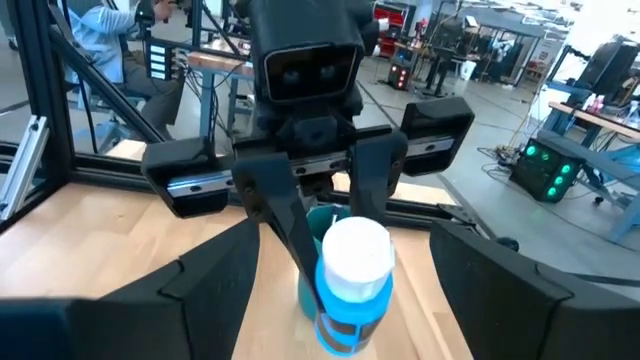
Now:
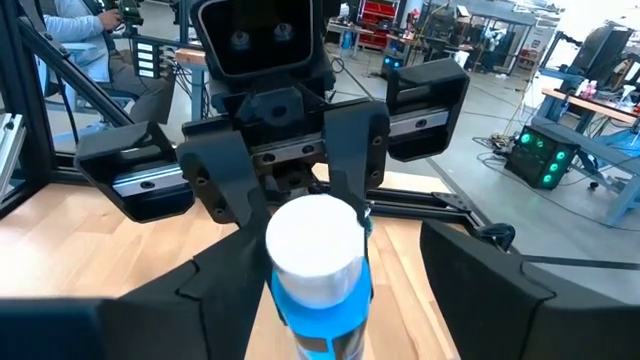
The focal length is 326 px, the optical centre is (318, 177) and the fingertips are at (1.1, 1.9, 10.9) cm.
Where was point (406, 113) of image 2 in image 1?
[418, 138]
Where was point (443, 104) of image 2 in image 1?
[450, 133]
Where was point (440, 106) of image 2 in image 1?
[447, 134]
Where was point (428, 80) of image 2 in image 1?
[440, 116]
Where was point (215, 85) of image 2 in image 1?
[261, 108]
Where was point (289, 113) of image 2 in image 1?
[324, 136]
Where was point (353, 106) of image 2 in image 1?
[380, 135]
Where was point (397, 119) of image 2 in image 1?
[411, 143]
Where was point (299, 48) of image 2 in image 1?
[337, 82]
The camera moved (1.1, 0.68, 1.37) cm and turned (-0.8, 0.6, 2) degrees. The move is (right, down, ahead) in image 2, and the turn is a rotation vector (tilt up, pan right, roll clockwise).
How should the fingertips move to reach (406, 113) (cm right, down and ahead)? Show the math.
In image 1: (418, 138)
Lens distortion: small
Corrected for the turn = (418, 138) rotated by (0.8, -0.6, -2) degrees = (413, 130)
Shift in y = 130 − 113 = 17 px
Pixels from centre = 130 − 177 = -47 px
Depth = (focal length × move down − pixels from centre × move ahead) / shift = (326 × 0.68 − (-47) × 1.37) / 17 = (221.68 − (-64.39)) / 17 = 286.07 / 17 = 16.8 cm
Right of the camera = (x − centre x) × depth / focal length = (406 − 318) × 16.8 / 326 = 4.5 cm
Down from the camera = (y − centre y) × depth / focal length = (113 − 177) × 16.8 / 326 = -3.3 cm
From the fingertips = (right, down, depth) − fingertips = (4.5, -3.3, 16.8) − (1.1, 1.9, 10.9) = (3.4, -5.2, 5.9) cm
Is that point where the fingertips would close? no
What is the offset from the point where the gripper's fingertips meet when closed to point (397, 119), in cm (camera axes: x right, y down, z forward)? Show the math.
In image 1: (411, 143)
Lens distortion: small
Corrected for the turn = (411, 143) rotated by (0.8, -0.6, -2) degrees = (406, 135)
Shift in y = 135 − 119 = 16 px
Pixels from centre = 135 − 177 = -42 px
Depth = (focal length × move down − pixels from centre × move ahead) / shift = (326 × 0.68 − (-42) × 1.37) / 16 = (221.68 − (-57.54)) / 16 = 279.22 / 16 = 17.5 cm
Right of the camera = (x − centre x) × depth / focal length = (397 − 318) × 17.5 / 326 = 4.2 cm
Down from the camera = (y − centre y) × depth / focal length = (119 − 177) × 17.5 / 326 = -3.1 cm
From the fingertips = (right, down, depth) − fingertips = (4.2, -3.1, 17.5) − (1.1, 1.9, 10.9) = (3.1, -5.0, 6.6) cm
Is that point where the fingertips would close? no
